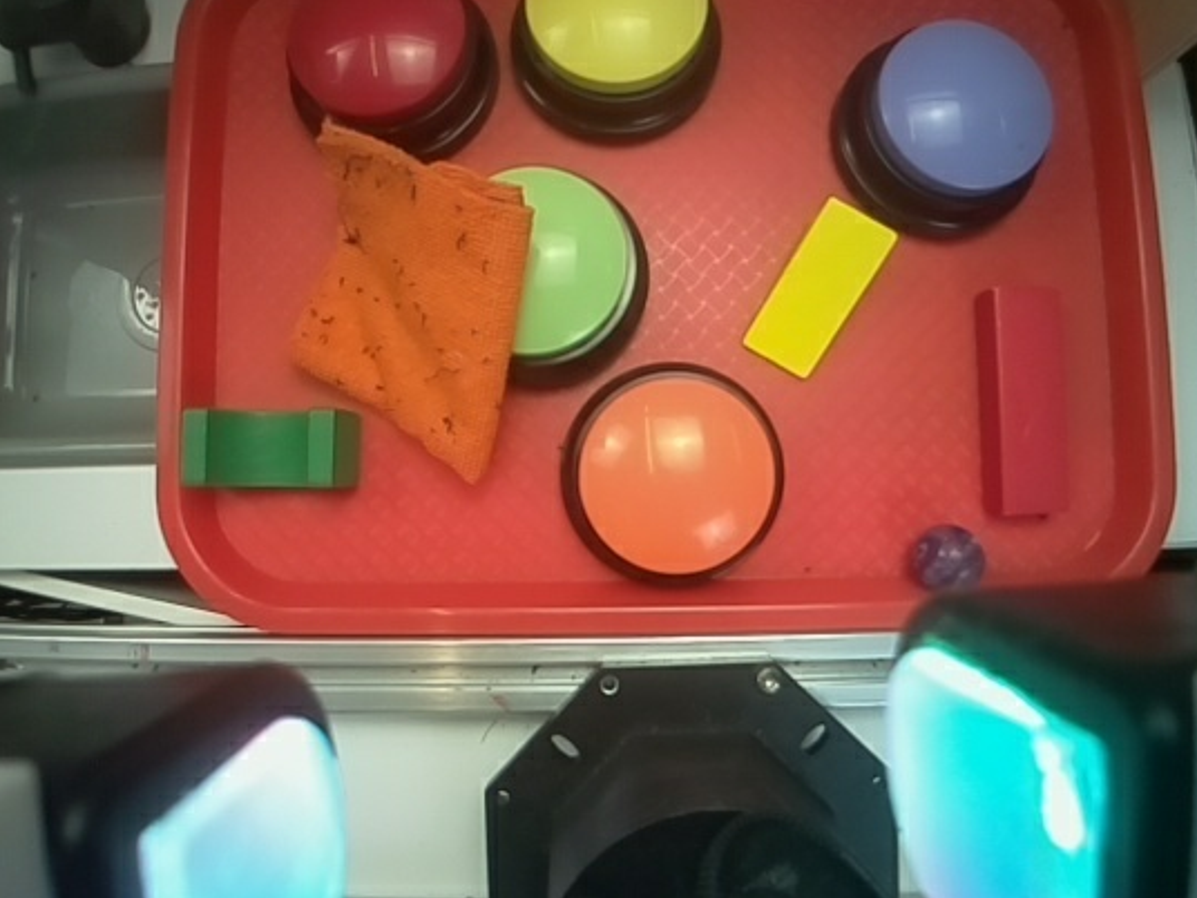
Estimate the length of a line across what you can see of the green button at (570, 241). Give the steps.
Actual span: about 6.9 cm
Edges: (563, 171), (582, 356)
Apparent span = sqrt((582 - 563)^2 + (356 - 171)^2) = 186 px
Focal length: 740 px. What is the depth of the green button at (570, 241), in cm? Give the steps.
Depth = focal length * actual span / apparent span = 740 * 6.9 / 186 = 27.5 cm
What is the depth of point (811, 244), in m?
0.281
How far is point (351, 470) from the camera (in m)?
0.289
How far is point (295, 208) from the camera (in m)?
0.304
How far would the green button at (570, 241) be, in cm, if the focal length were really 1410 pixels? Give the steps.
Depth = focal length * actual span / apparent span = 1410 * 6.9 / 186 = 52.3 cm
